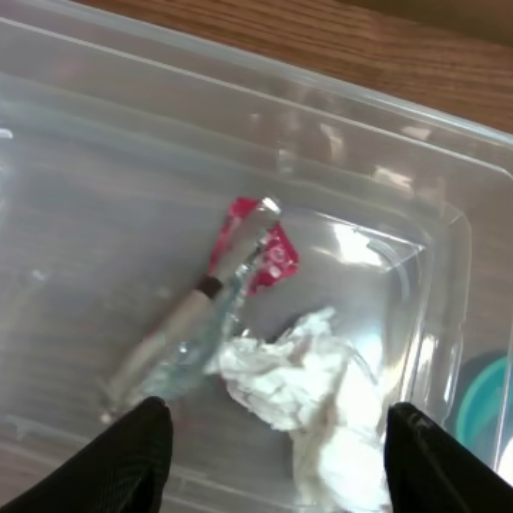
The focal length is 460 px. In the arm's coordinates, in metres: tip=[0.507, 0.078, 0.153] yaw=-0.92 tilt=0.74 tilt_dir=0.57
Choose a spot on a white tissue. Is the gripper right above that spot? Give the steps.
White tissue: pixel (301, 392)
Spot straight below the gripper: (258, 405)
Error right in the picture ≈ 0.019 m
Error up in the picture ≈ 0.005 m
Picture right, in the arm's axes = (cos(yaw), sin(yaw)) = (cos(-0.92), sin(-0.92)) = (0.606, -0.796)
Picture up, in the arm's axes = (-sin(yaw), cos(yaw)) = (0.796, 0.606)
Move = error right * picture right + error up * picture up = 0.019 * (0.606, -0.796) + 0.005 * (0.796, 0.606) = (0.015, -0.012) m
Goal = tip + move = (0.507, 0.078) + (0.015, -0.012) = (0.522, 0.066) m
Length of the move = sqrt(0.015^2 + (-0.012)^2) = 0.019 m
Lined up (within 0.02 m)? 0.019 < 0.02, so yes
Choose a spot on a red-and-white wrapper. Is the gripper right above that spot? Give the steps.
Red-and-white wrapper: pixel (278, 258)
Spot straight below the gripper: (258, 405)
Error right in the picture ≈ 0.008 m
Error up in the picture ≈ 0.072 m
Picture right, in the arm's axes = (cos(yaw), sin(yaw)) = (cos(-0.92), sin(-0.92)) = (0.606, -0.796)
Picture up, in the arm's axes = (-sin(yaw), cos(yaw)) = (0.796, 0.606)
Move = error right * picture right + error up * picture up = 0.008 * (0.606, -0.796) + 0.072 * (0.796, 0.606) = (0.062, 0.037) m
Goal = tip + move = (0.507, 0.078) + (0.062, 0.037) = (0.569, 0.115) m
Length of the move = sqrt(0.062^2 + 0.037^2) = 0.072 m
Lined up (within 0.02 m)? 0.072 >= 0.02, so no
